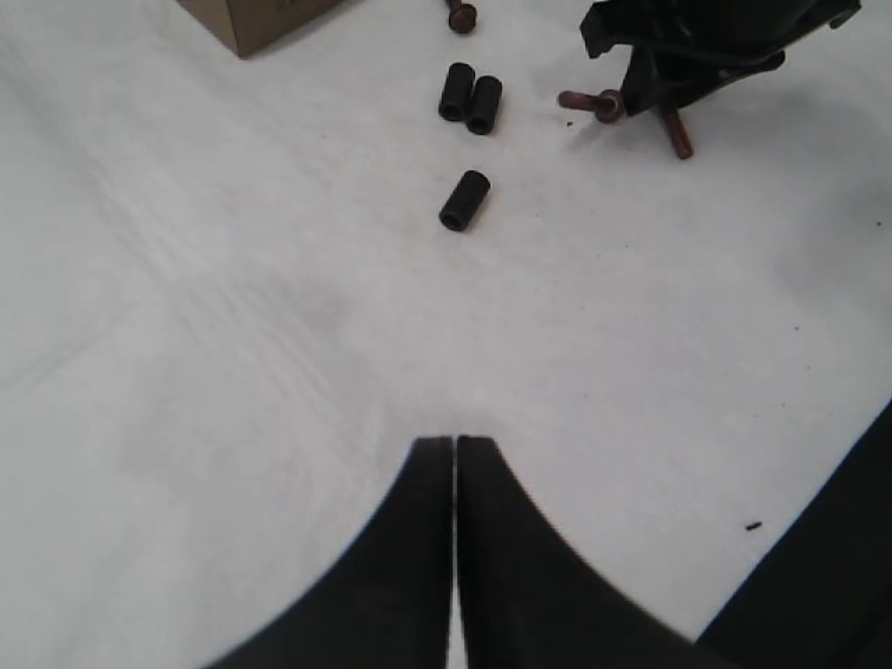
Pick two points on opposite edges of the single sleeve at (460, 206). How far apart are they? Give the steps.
Physical size ≈ 3.7 cm
Opposite edges: (448, 227), (481, 174)
Size in pixels = √((481 - 448)² + (227 - 174)²) = 62 px
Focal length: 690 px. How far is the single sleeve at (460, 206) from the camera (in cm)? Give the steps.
Distance from the camera = focal length × physical size / size in pixels = 690 × 3.7 / 62 = 41.2 cm
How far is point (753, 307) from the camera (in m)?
0.41
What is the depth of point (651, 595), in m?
0.34
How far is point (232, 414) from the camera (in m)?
0.35
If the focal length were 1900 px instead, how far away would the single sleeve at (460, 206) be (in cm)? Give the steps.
Distance from the camera = focal length × physical size / size in pixels = 1900 × 3.7 / 62 = 113.4 cm
